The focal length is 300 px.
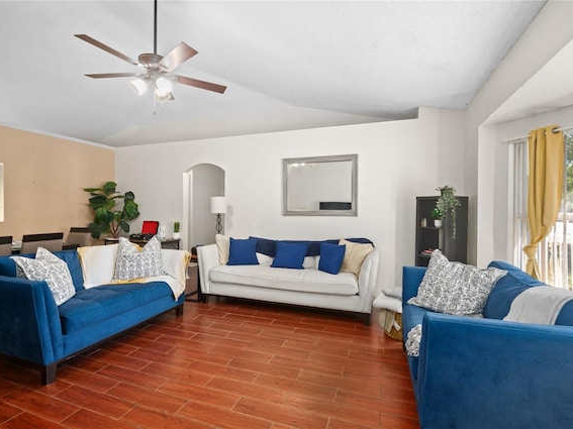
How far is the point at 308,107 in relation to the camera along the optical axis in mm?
4775

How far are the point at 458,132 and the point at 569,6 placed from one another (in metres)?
2.32

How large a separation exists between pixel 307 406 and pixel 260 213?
3282 mm

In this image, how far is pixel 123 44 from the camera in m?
3.46

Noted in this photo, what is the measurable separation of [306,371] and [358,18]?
2.71 metres

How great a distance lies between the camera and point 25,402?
1.91 meters

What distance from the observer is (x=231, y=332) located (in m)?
3.00

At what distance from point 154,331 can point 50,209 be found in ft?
12.3

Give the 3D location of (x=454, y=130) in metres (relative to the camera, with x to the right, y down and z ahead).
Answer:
(2.20, -1.10, 3.90)

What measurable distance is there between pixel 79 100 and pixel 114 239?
7.88 ft

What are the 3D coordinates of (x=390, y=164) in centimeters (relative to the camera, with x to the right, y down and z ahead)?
(146, -71, 416)

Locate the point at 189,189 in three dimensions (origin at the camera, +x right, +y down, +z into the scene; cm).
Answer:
(-198, -52, 612)

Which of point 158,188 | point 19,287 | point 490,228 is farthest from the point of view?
point 158,188

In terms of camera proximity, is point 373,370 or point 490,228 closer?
point 373,370

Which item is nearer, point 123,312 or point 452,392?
point 452,392

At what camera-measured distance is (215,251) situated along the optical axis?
13.6 feet

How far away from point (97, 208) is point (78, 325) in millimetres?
4073

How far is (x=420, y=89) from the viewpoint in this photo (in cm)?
332

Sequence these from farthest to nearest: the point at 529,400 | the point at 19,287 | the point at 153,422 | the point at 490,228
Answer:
1. the point at 490,228
2. the point at 19,287
3. the point at 153,422
4. the point at 529,400

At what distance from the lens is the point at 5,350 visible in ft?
7.28

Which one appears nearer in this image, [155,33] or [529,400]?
[529,400]

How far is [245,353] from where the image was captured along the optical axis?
101 inches

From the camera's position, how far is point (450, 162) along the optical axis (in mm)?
3934
